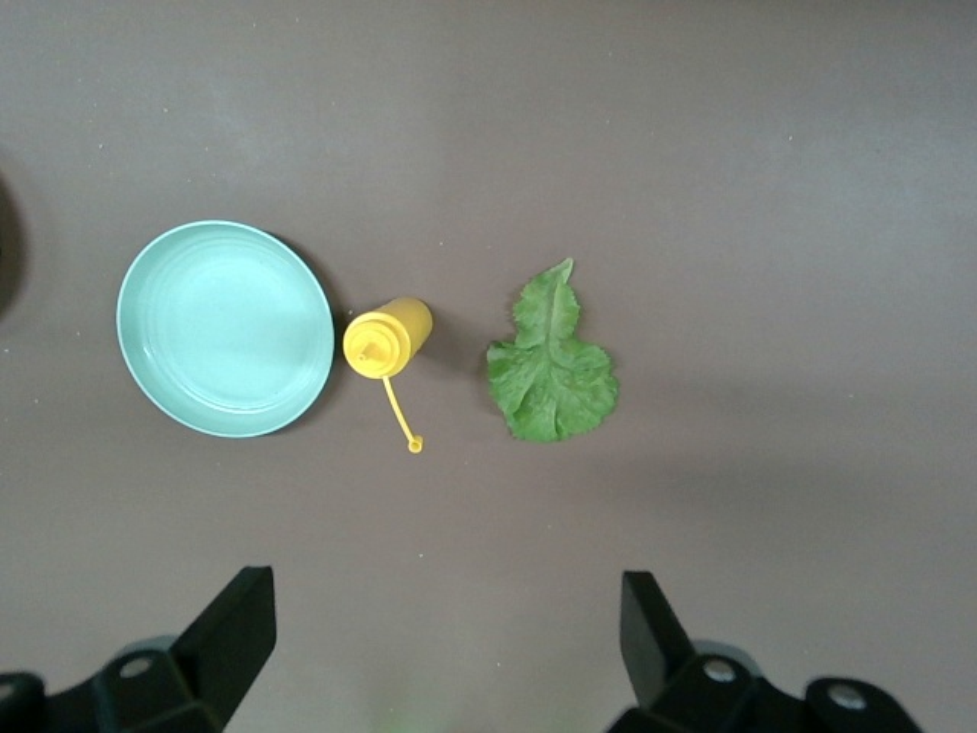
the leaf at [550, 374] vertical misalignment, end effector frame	10 mm up
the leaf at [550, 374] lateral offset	68 mm to the right
